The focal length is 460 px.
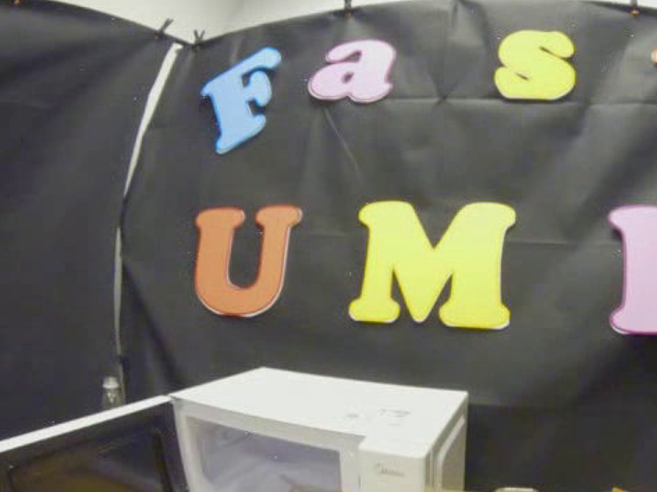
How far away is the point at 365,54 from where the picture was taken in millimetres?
1115

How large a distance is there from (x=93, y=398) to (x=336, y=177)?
93.1cm

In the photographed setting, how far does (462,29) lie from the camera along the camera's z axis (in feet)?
3.395

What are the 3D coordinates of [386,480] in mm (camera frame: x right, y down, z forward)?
(51, 298, 437)

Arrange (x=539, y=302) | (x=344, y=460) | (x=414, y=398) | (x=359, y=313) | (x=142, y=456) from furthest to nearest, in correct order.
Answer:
(x=359, y=313), (x=539, y=302), (x=414, y=398), (x=142, y=456), (x=344, y=460)

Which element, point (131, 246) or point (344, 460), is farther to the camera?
point (131, 246)

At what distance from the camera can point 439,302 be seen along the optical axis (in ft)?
3.039

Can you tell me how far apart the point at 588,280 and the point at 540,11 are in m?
0.837

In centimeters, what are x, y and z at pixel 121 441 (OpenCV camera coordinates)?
(-32.9, 28.8, 54.6)

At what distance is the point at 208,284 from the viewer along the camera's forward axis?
1116mm

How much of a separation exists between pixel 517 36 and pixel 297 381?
1058 millimetres

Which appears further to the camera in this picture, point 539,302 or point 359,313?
point 359,313

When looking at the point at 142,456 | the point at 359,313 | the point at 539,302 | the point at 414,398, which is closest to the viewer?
the point at 142,456

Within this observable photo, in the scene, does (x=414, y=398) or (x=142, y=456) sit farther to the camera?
(x=414, y=398)

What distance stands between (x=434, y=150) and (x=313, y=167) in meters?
0.298

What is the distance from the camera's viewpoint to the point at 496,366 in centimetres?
83.4

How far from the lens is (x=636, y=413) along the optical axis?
2.166 feet

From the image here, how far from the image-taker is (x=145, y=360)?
44.55 inches

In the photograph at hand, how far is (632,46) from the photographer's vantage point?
0.817 metres

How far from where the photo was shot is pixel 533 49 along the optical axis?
93.7 cm

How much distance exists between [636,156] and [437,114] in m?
0.475

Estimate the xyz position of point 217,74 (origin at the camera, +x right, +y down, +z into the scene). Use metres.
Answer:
(-0.363, -0.576, 1.203)

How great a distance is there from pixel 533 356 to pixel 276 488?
0.589 metres
